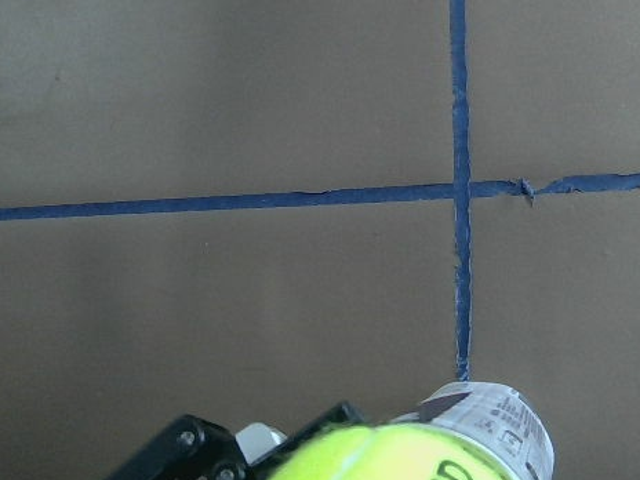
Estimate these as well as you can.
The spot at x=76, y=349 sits 19 in from the camera.
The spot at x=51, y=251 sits 19 in from the camera.
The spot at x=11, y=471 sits 19 in from the camera.
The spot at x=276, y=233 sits 17 in from the camera.
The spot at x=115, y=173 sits 19 in from the camera.
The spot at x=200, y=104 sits 18 in from the camera.
